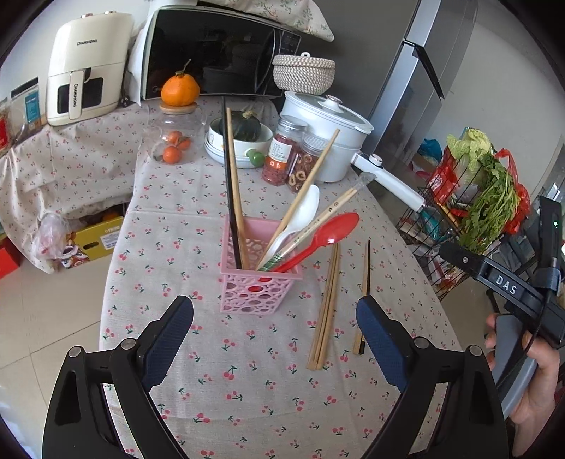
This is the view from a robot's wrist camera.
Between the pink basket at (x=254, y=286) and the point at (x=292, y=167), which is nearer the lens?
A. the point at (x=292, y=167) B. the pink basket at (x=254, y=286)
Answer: B.
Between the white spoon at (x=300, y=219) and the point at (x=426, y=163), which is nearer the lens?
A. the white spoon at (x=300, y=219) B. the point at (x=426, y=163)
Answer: A.
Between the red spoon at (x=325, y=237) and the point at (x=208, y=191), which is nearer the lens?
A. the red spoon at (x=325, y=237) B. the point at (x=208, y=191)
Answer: A.
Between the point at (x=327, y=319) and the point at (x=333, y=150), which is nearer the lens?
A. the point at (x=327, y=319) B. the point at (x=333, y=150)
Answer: A.
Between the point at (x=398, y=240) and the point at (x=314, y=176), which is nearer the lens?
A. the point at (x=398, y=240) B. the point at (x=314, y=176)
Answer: B.
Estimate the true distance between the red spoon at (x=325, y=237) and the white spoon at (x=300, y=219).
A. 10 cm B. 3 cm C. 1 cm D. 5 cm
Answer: D.
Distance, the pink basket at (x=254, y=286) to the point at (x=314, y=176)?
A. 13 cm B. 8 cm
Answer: A.
